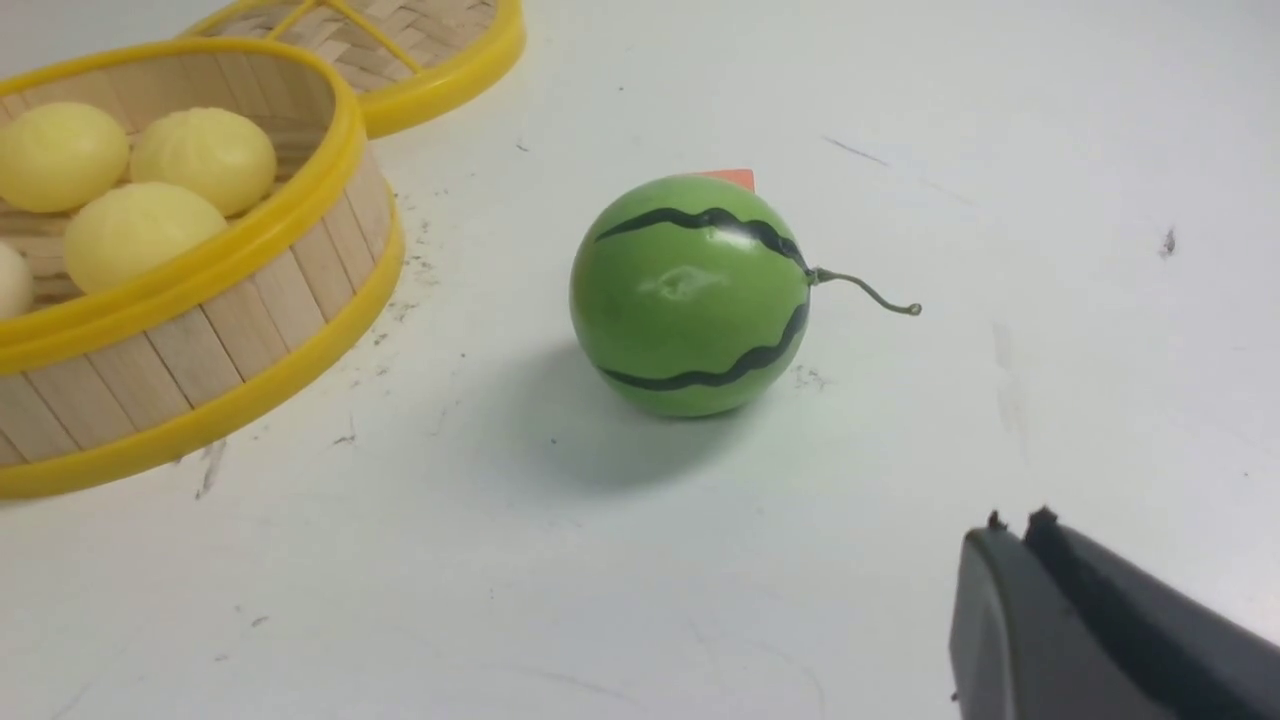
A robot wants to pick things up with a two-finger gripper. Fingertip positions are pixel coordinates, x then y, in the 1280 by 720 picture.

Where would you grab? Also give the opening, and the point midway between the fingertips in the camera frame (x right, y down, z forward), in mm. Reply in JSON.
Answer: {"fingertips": [[544, 314], [830, 275]], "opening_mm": 88, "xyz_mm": [8, -25, 278]}

